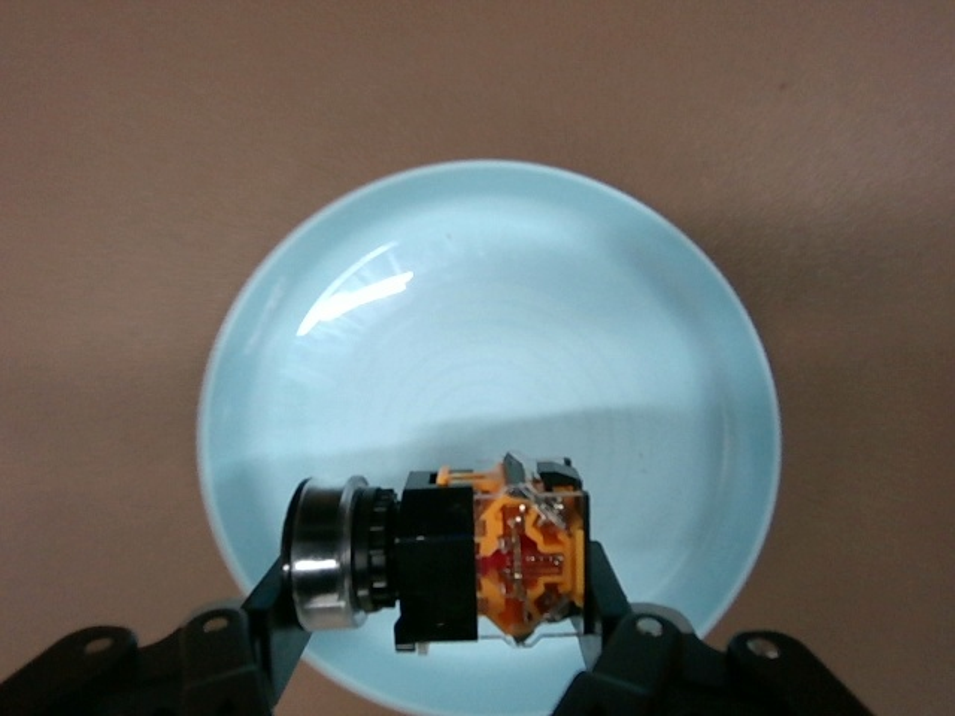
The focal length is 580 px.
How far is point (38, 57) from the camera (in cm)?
19.3
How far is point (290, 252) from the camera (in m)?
0.182
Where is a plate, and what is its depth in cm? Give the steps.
Pixel: (463, 313)
Opposite edges: (210, 359), (778, 413)
Size in pixels = √((778 − 210)² + (413 − 359)²) = 571 px
Actual size ≈ 18.1 cm
Distance = focal length × actual size / size in pixels = 580 × 18.1 / 571 = 18.4 cm
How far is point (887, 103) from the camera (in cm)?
18.5
